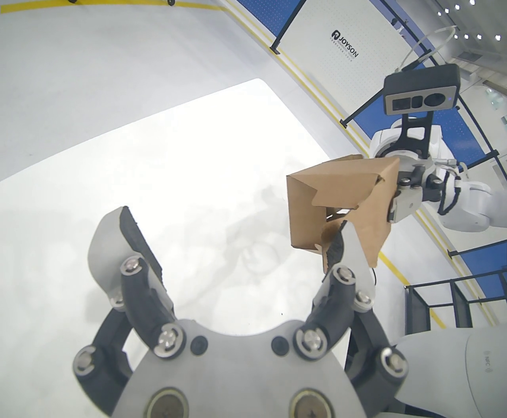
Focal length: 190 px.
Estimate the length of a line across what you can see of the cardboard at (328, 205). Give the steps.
Physical size ≈ 8.6 cm
Opposite edges: (288, 201), (387, 212)
Size in pixels = √((387 − 288)² + (212 − 201)²) = 100 px
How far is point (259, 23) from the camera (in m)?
2.424
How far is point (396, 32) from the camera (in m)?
1.791
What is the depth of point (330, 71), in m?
2.345
